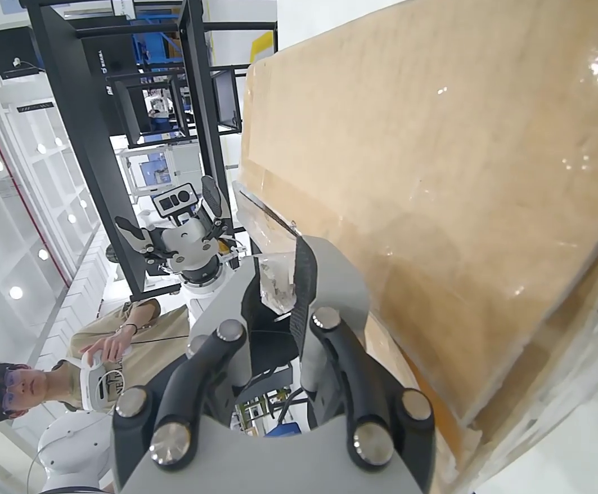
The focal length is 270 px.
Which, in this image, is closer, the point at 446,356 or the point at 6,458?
the point at 446,356

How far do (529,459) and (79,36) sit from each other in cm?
124.5

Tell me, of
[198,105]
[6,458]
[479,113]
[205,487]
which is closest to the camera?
[205,487]

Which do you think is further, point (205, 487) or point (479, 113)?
point (479, 113)

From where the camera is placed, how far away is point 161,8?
2740 millimetres

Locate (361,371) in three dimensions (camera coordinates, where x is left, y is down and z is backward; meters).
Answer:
(-0.016, 0.033, -0.072)

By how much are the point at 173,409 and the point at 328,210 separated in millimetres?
118

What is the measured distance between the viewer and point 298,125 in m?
0.182

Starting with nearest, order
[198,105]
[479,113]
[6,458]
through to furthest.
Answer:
[479,113]
[198,105]
[6,458]

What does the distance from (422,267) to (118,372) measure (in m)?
1.007

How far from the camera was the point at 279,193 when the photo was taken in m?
0.215

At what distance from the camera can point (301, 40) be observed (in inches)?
18.00

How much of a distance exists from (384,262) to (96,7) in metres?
4.103

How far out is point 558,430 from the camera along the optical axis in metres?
0.223

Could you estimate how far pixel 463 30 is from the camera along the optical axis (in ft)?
0.255

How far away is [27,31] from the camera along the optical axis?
2418mm

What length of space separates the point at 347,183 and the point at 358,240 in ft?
0.095

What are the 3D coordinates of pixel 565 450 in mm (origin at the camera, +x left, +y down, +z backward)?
(-227, 173, -218)

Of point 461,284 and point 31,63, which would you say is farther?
point 31,63

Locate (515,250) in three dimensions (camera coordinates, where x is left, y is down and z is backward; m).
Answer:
(-0.056, 0.001, -0.071)

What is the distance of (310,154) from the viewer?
16.9 centimetres

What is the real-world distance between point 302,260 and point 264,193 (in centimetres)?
14.6

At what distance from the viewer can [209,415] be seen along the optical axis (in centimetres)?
6.7
